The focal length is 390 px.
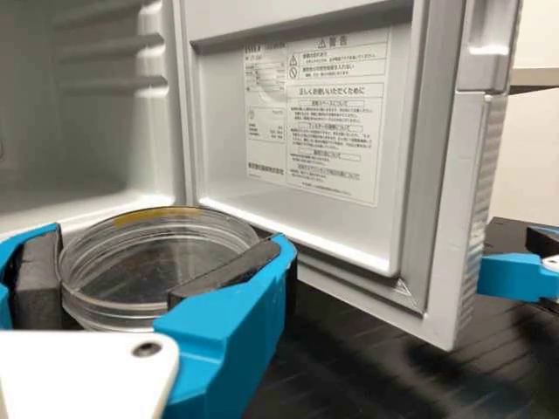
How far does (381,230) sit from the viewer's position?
27.6 cm

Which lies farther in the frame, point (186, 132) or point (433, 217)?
point (186, 132)

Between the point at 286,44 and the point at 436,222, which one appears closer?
the point at 436,222

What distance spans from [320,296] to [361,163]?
0.177 metres

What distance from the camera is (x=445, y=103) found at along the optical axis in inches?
8.88

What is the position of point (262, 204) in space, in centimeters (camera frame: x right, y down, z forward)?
(-1.3, -0.2, 37.7)

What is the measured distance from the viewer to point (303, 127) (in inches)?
12.32

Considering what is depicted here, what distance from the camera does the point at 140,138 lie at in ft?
1.671

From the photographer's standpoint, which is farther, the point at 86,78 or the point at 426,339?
the point at 86,78

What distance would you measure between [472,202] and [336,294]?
0.139 metres

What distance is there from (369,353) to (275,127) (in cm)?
20.3

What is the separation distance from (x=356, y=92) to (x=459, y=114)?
0.073 m

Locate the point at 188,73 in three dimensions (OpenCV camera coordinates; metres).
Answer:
(-0.095, -0.143, 0.427)

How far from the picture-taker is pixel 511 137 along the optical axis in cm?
77.0

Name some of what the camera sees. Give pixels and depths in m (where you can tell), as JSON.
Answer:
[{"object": "incubator door", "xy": [314, 131], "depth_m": 0.305}, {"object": "white incubator", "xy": [88, 114], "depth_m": 0.582}, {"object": "clear round petri dish", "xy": [144, 257]}]

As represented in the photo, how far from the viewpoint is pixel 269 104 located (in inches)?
13.33

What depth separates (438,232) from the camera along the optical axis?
9.60 inches

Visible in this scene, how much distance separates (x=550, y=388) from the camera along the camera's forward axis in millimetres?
278
